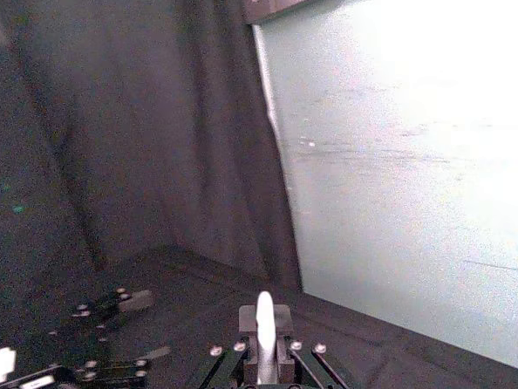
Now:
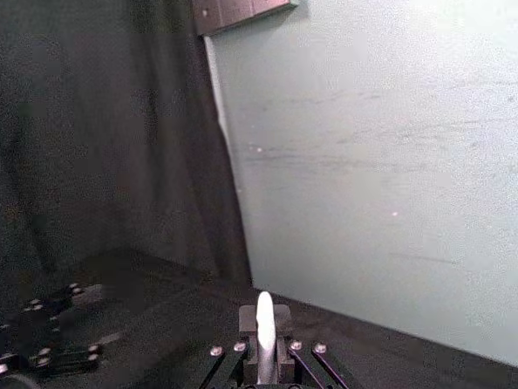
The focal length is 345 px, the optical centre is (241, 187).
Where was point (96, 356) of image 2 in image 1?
[144, 372]
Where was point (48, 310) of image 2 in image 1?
[95, 317]
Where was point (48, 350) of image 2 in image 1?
[94, 363]
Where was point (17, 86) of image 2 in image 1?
[67, 83]
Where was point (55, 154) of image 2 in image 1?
[103, 151]
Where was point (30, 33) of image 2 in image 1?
[80, 29]
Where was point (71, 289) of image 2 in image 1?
[119, 294]
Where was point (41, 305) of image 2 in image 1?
[88, 312]
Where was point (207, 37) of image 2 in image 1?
[256, 25]
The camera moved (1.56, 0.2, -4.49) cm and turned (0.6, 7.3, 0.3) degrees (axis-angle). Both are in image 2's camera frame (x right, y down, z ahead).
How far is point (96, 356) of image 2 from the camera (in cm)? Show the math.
Same point in image 1: (144, 372)
Lens distortion: small
With the camera's turn undone = (144, 372) rotated by (-0.6, -7.3, -0.3) degrees = (95, 386)
Parallax in y = 386 − 356 = 30 px
Pixels from centre = 386 − 187 = 199 px
Depth = (focal length × move down − pixels from centre × move ahead) ÷ parallax = (345 × 0.2 − 199 × (-4.49)) ÷ 30 = (69 − (-893.51)) ÷ 30 = 962.51 ÷ 30 = 32.1 cm
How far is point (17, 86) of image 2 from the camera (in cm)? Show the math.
Same point in image 1: (67, 83)
Lens distortion: small
With the camera's turn undone = (67, 83) rotated by (-0.6, -7.3, -0.3) degrees = (8, 80)
Parallax in x = 8 − 17 = -9 px, too small to triangulate
Depth ≈ 68.1 cm
